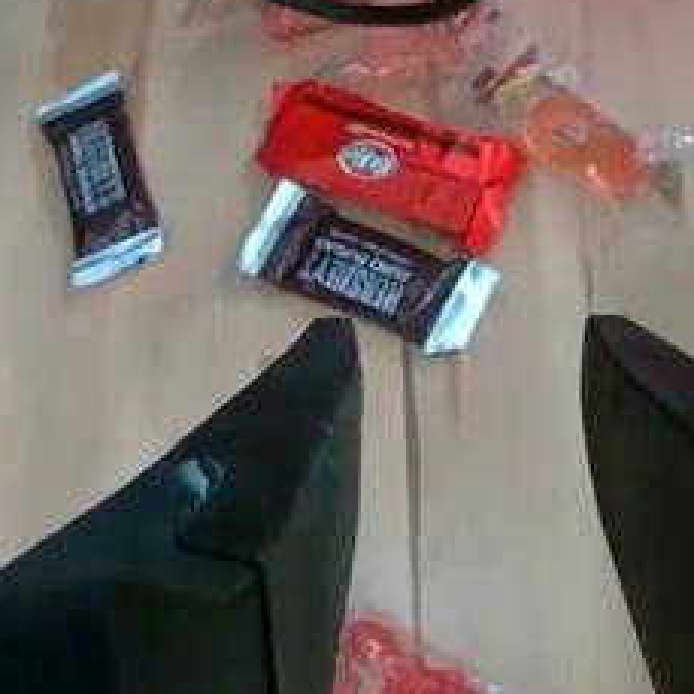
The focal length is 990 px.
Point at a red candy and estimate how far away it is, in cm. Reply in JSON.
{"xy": [416, 168], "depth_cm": 30.1}
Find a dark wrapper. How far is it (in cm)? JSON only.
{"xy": [322, 256], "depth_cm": 30.1}
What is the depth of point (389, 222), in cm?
30.9
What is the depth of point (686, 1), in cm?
32.7
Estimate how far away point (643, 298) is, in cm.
28.5
